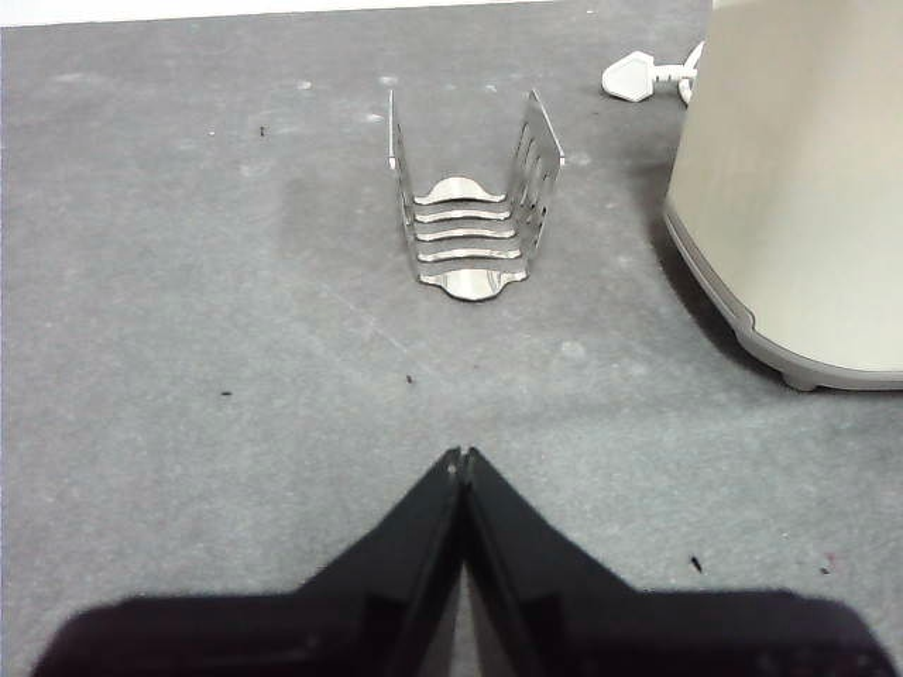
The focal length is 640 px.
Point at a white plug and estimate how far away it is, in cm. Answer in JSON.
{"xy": [631, 78], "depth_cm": 47.6}
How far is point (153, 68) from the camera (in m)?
0.527
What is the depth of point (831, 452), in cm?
23.5
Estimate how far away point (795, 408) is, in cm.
25.1
